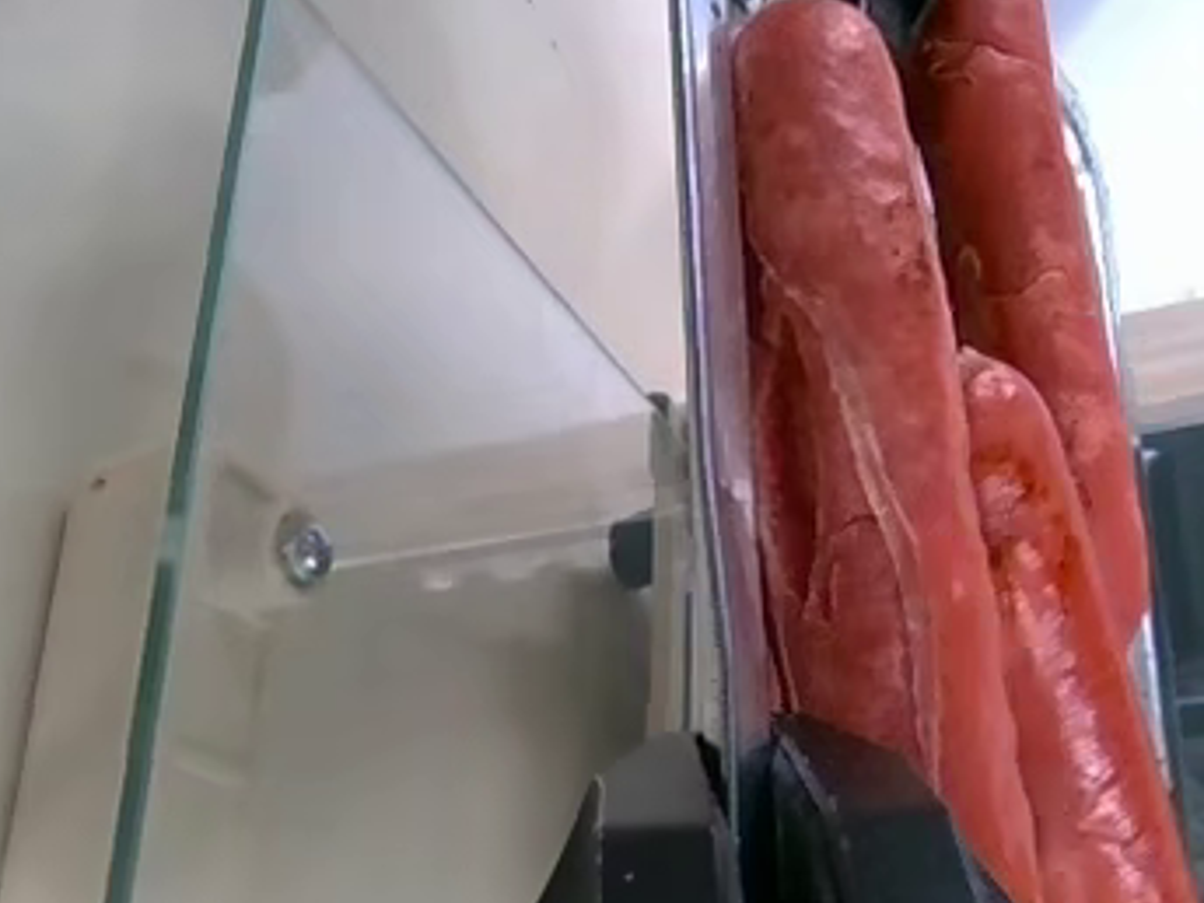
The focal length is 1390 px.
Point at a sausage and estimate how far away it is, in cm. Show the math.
Location: (869, 540)
Opposite edges: (757, 481), (965, 447)
Size in pixels = sqrt((965 - 757)**2 + (481 - 447)**2) = 211 px
Real size ~ 1.6 cm
Distance from the camera = focal length * real size / size in pixels = 1390 * 1.6 / 211 = 10.5 cm
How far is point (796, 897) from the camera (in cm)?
7.6
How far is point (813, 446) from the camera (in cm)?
10.3
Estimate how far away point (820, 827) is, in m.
0.07
